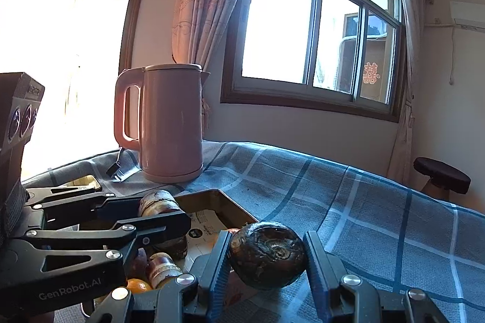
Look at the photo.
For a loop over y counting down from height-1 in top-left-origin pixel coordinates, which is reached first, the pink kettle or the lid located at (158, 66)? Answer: the pink kettle
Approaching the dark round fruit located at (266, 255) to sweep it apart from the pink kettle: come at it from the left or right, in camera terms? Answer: left
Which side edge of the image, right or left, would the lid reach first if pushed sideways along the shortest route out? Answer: left
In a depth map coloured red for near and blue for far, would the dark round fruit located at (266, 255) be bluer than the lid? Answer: no
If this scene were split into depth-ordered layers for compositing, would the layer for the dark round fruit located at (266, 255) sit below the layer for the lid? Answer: no
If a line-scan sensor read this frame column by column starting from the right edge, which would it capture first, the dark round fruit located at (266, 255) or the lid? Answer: the dark round fruit
